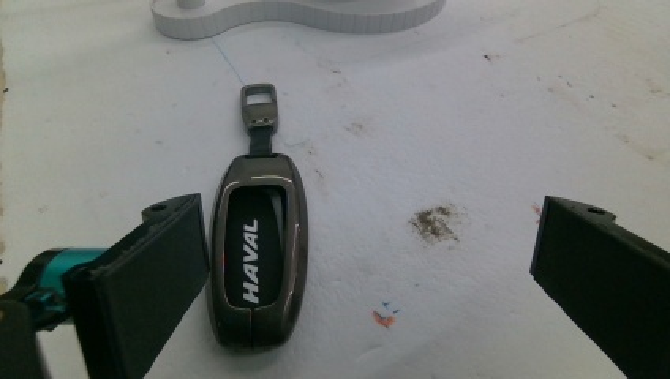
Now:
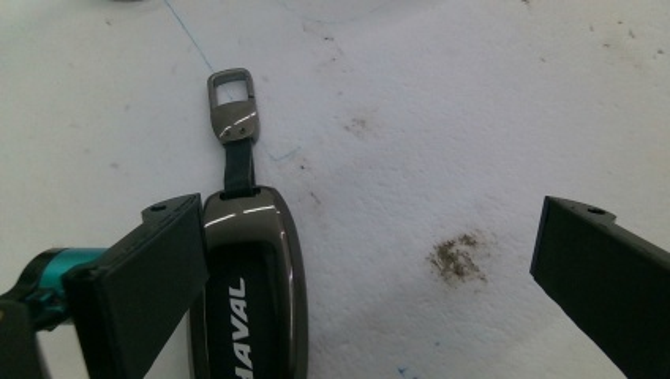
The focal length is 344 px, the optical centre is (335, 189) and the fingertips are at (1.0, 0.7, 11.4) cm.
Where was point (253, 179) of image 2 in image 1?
[271, 151]
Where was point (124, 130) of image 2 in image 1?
[170, 119]
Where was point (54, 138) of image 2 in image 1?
[114, 121]
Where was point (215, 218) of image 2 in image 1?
[240, 170]
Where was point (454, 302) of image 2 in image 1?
[431, 255]
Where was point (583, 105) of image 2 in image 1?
[535, 126]
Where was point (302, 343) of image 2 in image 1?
[301, 275]
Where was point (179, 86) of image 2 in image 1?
[217, 93]
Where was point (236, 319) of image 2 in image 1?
[247, 247]
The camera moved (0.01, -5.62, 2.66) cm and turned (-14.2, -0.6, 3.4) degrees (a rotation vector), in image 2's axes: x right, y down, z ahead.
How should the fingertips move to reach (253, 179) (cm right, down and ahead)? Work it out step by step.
Same point in image 1: (271, 151)
Lens distortion: small
Without the rotation = (271, 151) rotated by (14.2, 0.6, -3.4) degrees = (266, 65)
Shift in y = 65 − 179 = -114 px
Pixels from centre = 65 − 189 = -124 px
Depth = (focal length × move down − pixels from centre × move ahead) ÷ shift = (344 × (-5.62) − (-124) × 2.66) ÷ (-114) = (-1933.28 − (-329.84)) ÷ (-114) = -1603.44 ÷ (-114) = 14.1 cm
Right of the camera = (x − centre x) × depth ÷ focal length = (253 − 335) × 14.1 ÷ 344 = -3.4 cm
Down from the camera = (y − centre y) × depth ÷ focal length = (179 − 189) × 14.1 ÷ 344 = -0.4 cm
Offset = (right, down, depth) − fingertips = (-3.4, -0.4, 14.1) − (1.0, 0.7, 11.4) = (-4.4, -1.1, 2.7) cm
Between the fingers? no
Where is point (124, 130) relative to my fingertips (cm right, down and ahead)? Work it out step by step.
Same point in image 1: (170, 119)
Lens distortion: small
Without the rotation = (170, 119) rotated by (14.2, 0.6, -3.4) degrees = (154, 35)
Shift in y = 35 − 130 = -95 px
Pixels from centre = 35 − 189 = -154 px
Depth = (focal length × move down − pixels from centre × move ahead) ÷ shift = (344 × (-5.62) − (-154) × 2.66) ÷ (-95) = (-1933.28 − (-409.64)) ÷ (-95) = -1523.64 ÷ (-95) = 16.0 cm
Right of the camera = (x − centre x) × depth ÷ focal length = (124 − 335) × 16.0 ÷ 344 = -9.8 cm
Down from the camera = (y − centre y) × depth ÷ focal length = (130 − 189) × 16.0 ÷ 344 = -2.7 cm
Offset = (right, down, depth) − fingertips = (-9.8, -2.7, 16.0) − (1.0, 0.7, 11.4) = (-10.8, -3.4, 4.6) cm
Between the fingers? no
